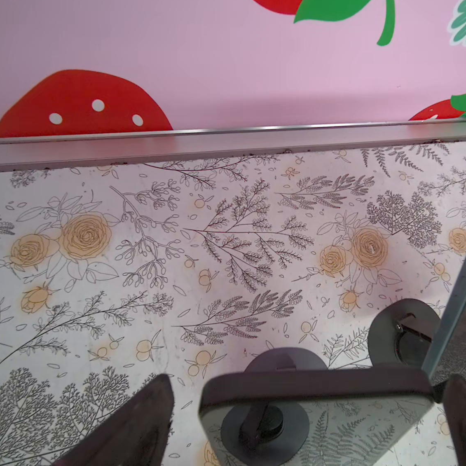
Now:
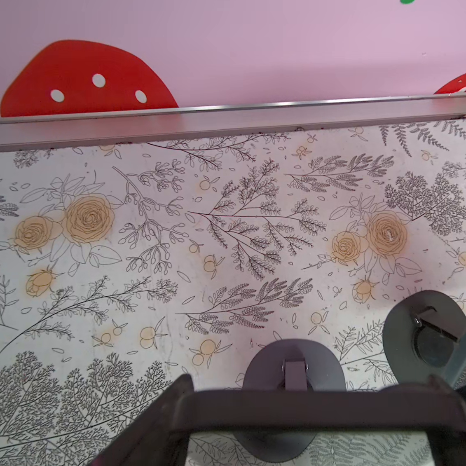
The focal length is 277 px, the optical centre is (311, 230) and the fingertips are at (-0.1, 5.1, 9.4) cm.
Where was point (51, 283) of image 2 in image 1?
[47, 300]
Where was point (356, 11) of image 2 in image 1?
[338, 51]
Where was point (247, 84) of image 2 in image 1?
[239, 110]
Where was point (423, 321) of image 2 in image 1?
[404, 327]
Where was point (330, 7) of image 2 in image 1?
[316, 47]
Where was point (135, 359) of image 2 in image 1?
[132, 371]
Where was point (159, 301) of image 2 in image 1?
[155, 314]
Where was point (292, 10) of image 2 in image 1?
[282, 49]
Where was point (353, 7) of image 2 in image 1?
[336, 47]
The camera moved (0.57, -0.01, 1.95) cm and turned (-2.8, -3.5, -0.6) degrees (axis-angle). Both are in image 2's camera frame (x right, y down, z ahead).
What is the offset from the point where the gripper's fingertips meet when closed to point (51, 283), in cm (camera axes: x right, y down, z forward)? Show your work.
Same point in image 1: (47, 300)
Lens distortion: small
With the camera's turn undone = (47, 300) rotated by (2.8, 3.5, 0.6) degrees = (79, 280)
Shift in x = 79 - 51 = 28 px
Pixels from centre = 79 - 311 = -232 px
Depth = (focal length * move right - pixels from centre * move ahead) / shift = (277 * 0.57 - (-232) * 1.95) / 28 = (157.89 - (-452.4)) / 28 = 610.29 / 28 = 21.8 cm
Right of the camera ≈ -20.4 cm
Down from the camera ≈ 3.8 cm
From the fingertips = (right, down, depth) - fingertips = (-20.4, 3.8, 21.8) - (-0.1, 5.1, 9.4) = (-20.3, -1.3, 12.4) cm
Is that point where the fingertips would close? no
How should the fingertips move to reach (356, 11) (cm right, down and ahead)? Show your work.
Same point in image 1: (338, 51)
Lens distortion: small, but non-square pixels can throw off triangulation
Estimated depth ≈ 22.2 cm
Right of the camera ≈ 3.6 cm
Down from the camera ≈ -16.4 cm
From the fingertips = (right, down, depth) - fingertips = (3.6, -16.4, 22.2) - (-0.1, 5.1, 9.4) = (3.7, -21.5, 12.8) cm
Is that point where the fingertips would close? no
